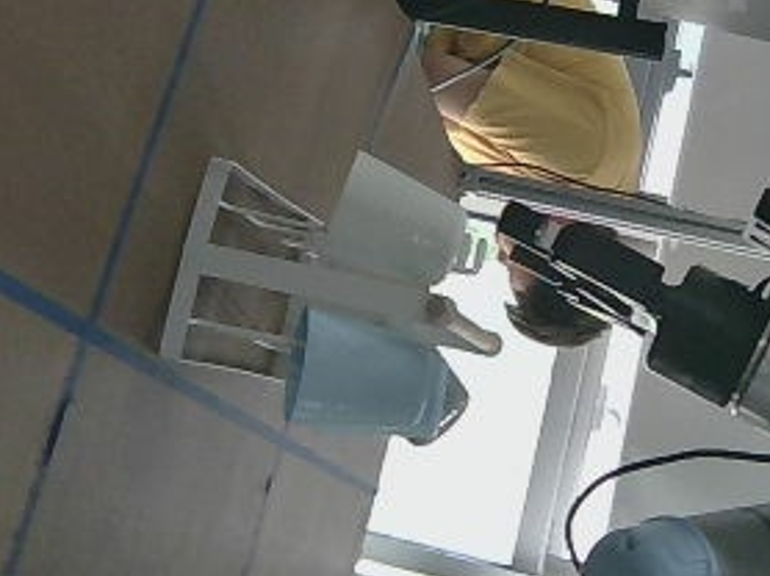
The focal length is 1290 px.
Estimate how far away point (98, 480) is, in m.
0.769
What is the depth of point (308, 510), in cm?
121.6
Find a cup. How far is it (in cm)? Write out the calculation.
Location: (358, 378)
Endpoints: (368, 430), (390, 330)
Size in pixels = √((390 - 368)² + (430 - 330)²) = 102 px
Actual size ≈ 6.7 cm
Depth = focal length × actual size / size in pixels = 1290 × 6.7 / 102 = 84.7 cm
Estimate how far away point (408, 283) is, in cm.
83.7
